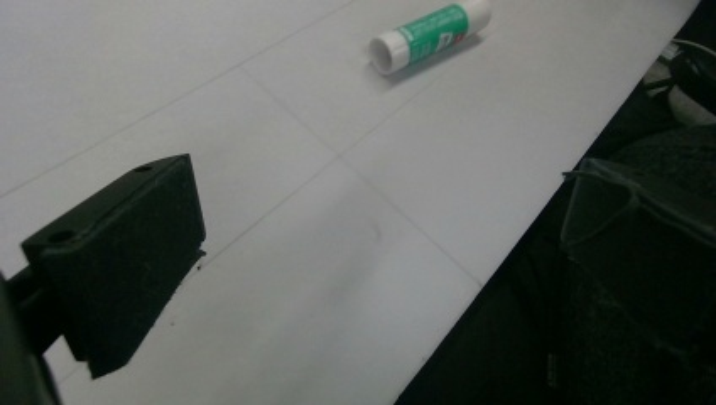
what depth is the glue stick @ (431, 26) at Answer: roughly 24.2 centimetres
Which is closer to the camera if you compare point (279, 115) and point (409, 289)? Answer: point (409, 289)
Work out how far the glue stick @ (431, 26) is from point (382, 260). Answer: roughly 16.0 centimetres
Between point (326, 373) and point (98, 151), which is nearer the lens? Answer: point (326, 373)
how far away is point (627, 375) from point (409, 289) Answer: roughly 11.8 centimetres
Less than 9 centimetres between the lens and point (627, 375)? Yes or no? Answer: no
